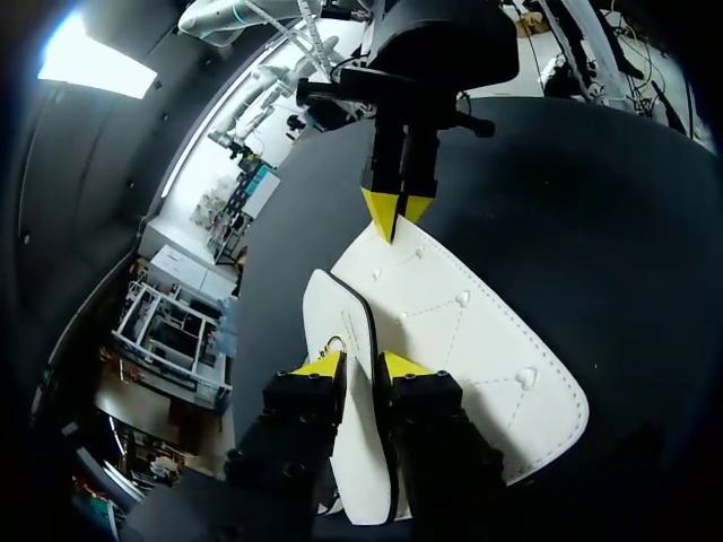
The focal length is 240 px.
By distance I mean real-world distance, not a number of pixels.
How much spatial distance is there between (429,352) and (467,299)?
35mm

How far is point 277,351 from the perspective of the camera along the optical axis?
0.339 meters

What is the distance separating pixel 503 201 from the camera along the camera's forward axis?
0.167 meters

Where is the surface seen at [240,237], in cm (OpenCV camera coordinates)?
(-284.6, -73.5, 509.0)

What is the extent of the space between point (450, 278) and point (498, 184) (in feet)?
0.394

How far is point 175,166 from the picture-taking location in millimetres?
3967

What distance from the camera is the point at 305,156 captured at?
115.4 centimetres

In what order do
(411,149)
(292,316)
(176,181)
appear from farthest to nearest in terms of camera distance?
(176,181) > (292,316) > (411,149)

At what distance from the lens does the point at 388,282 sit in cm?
15.7

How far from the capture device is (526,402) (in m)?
0.075

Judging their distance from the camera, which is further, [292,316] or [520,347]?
[292,316]

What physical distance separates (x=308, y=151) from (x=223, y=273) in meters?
4.708

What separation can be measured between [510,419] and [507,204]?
15.6 cm

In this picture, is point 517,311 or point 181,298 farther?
point 181,298

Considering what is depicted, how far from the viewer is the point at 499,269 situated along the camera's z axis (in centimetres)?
14.8

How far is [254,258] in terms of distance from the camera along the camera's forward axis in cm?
82.0

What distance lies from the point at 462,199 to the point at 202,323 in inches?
168.35

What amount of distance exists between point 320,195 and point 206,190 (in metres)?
5.749

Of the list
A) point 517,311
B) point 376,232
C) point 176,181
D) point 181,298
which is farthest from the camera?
point 176,181

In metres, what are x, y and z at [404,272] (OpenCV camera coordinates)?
(0.027, 0.002, 0.148)

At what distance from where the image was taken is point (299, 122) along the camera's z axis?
4.569 metres

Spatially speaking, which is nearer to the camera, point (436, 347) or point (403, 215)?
point (436, 347)

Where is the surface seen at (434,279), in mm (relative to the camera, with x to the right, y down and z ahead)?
(41, 6, 131)
